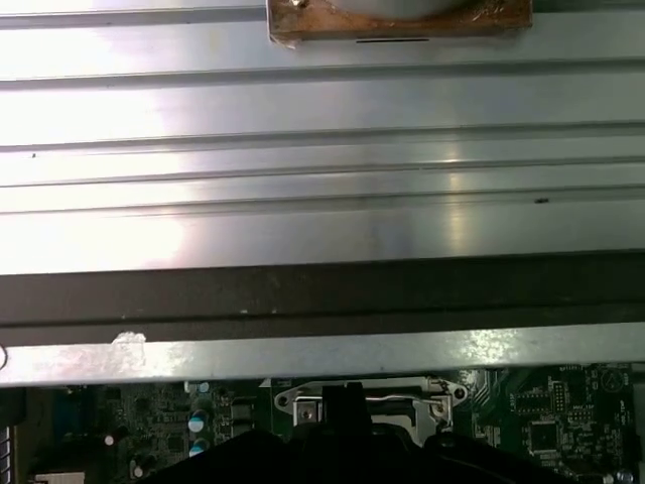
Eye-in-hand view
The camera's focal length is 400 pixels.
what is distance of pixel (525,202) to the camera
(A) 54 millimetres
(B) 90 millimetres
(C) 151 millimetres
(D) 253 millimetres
D
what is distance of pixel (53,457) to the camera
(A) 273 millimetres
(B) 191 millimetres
B
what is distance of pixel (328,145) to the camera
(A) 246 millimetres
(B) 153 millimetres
A
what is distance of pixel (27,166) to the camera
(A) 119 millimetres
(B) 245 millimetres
B
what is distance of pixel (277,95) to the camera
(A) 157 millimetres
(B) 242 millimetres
B
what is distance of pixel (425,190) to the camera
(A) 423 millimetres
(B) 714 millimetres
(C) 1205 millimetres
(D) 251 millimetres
D
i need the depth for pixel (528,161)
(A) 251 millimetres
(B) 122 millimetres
A
